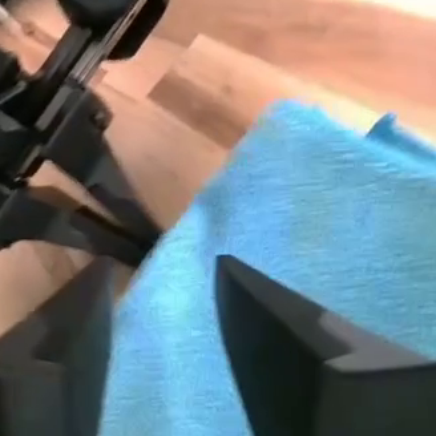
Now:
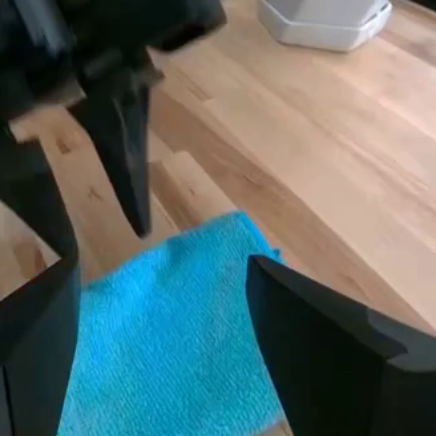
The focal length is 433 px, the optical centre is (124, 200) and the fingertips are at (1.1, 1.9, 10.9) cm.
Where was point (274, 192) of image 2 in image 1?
[352, 23]
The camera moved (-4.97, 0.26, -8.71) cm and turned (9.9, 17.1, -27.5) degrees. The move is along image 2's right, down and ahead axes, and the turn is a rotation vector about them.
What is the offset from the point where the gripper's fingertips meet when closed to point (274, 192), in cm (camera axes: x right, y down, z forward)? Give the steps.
Match in image 1: (352, 23)
Lens distortion: small
Corrected for the turn = (352, 23) rotated by (-9.9, -17.1, 27.5) degrees = (235, 195)
Disparity in x = 235 - 274 = -39 px
Pixels from centre = 235 - 124 = 111 px
Depth = (focal length · move right - pixels from centre · move ahead) / disparity = (433 · (-4.97) - 111 · (-8.71)) / (-39) = (-2152.01 - (-966.81)) / (-39) = -1185.2 / (-39) = 30.4 cm
Right of the camera = (x - centre x) · depth / focal length = (274 - 124) · 30.4 / 433 = 10.5 cm
Down from the camera = (y - centre y) · depth / focal length = (192 - 200) · 30.4 / 433 = -0.6 cm
From the fingertips = (right, down, depth) - fingertips = (10.5, -0.6, 30.4) - (1.1, 1.9, 10.9) = (9.4, -2.5, 19.5) cm
Between the fingers? no
